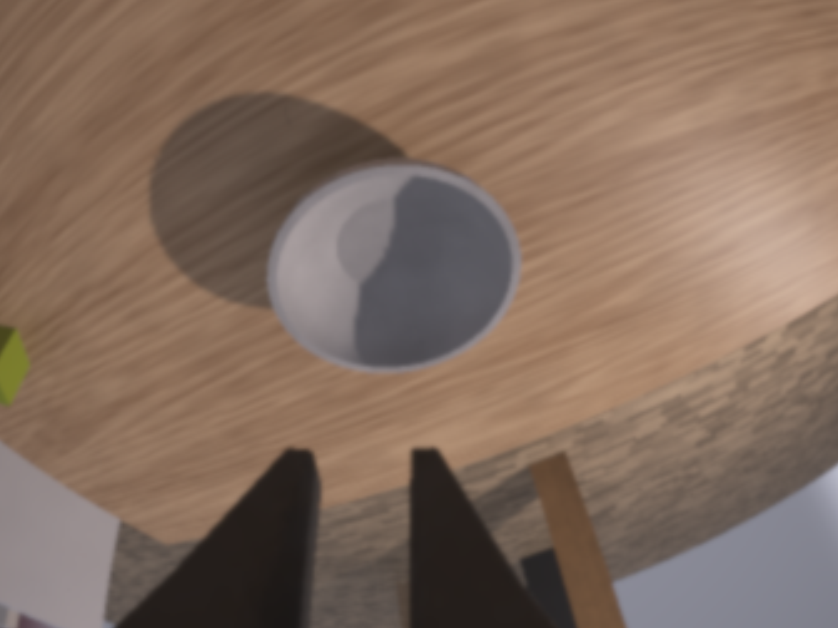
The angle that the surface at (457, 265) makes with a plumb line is 60 degrees.
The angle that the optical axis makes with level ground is 49 degrees.
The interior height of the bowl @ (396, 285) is 29mm.
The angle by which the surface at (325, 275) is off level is 30 degrees.
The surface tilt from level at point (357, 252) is 0 degrees.
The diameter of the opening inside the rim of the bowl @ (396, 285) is 97mm.
